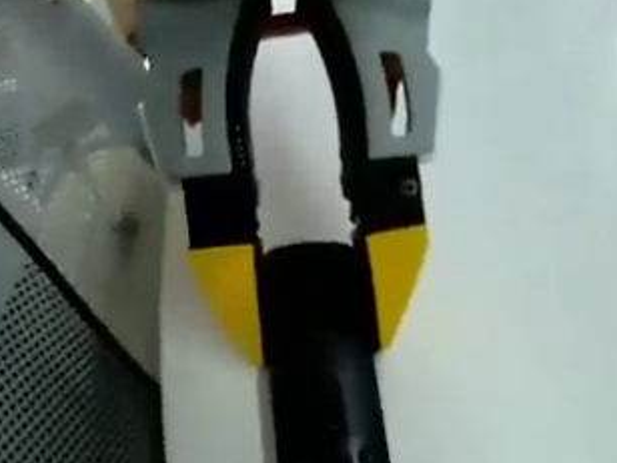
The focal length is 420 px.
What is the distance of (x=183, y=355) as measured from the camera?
154mm

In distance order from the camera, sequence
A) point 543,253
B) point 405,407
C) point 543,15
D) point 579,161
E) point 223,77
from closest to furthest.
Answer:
point 223,77 < point 405,407 < point 543,253 < point 579,161 < point 543,15

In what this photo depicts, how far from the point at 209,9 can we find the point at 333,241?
0.097 metres

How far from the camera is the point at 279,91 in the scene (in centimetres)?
24.3

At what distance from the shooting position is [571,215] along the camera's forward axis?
0.619ft

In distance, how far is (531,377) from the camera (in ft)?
0.468

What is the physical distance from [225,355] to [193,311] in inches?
0.94

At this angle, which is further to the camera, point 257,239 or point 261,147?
point 261,147

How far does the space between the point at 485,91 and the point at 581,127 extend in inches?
2.70

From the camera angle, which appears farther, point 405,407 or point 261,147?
point 261,147

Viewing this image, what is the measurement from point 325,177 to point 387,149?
8.2cm

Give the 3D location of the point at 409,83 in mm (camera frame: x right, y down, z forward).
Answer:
(29, -45, 118)

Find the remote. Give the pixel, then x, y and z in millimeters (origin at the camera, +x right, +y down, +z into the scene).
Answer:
(325, 399), at (5, 53, 126)

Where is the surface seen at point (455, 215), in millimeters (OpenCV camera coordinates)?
(68, -9, 188)

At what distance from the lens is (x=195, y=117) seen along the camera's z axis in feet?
0.405

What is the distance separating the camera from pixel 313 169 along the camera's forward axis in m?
0.205

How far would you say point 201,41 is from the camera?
113 mm

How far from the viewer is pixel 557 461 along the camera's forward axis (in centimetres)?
12.2
